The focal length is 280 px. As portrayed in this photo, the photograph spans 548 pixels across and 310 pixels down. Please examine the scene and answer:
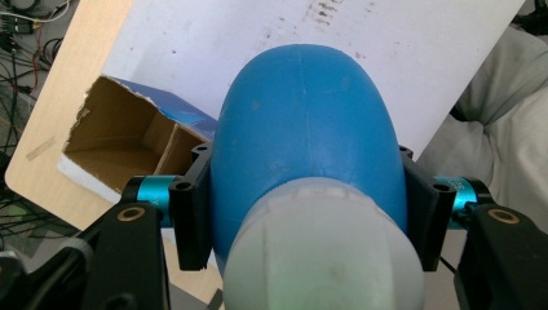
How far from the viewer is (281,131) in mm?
81

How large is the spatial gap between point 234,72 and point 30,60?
1.188 metres

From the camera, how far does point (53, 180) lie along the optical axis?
49.4cm

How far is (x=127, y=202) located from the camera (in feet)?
0.272

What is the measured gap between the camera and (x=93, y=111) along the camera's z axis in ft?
0.997

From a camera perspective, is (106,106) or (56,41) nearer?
(106,106)

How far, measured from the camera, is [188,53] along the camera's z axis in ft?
1.424

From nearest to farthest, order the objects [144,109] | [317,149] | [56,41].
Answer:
[317,149], [144,109], [56,41]

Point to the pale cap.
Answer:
[323,257]

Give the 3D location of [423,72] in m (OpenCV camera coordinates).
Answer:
(0.225, -0.121, 0.415)

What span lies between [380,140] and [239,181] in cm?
4.5

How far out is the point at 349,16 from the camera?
412 millimetres

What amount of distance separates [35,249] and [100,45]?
4.018ft

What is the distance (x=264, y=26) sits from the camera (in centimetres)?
42.1

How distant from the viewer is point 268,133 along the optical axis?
8.1cm

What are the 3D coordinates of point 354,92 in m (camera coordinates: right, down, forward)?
(0.026, -0.019, 0.088)

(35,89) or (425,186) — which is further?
(35,89)

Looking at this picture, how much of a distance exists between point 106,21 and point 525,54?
741 millimetres
